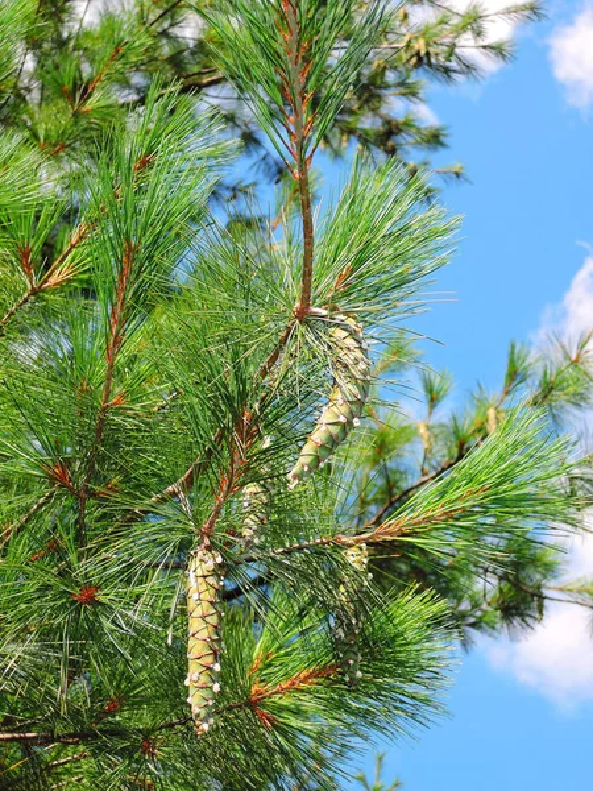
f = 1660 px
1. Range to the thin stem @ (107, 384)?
Roughly 1.28 meters.
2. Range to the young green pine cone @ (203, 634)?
Roughly 1.19 meters.
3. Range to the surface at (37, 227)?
Roughly 1.52 meters.
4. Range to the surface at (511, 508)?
Roughly 1.30 meters.
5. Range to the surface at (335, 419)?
Roughly 1.16 meters.
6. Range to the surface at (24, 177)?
Roughly 1.64 meters.
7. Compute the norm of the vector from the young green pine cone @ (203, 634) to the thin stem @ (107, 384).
approx 0.22 meters
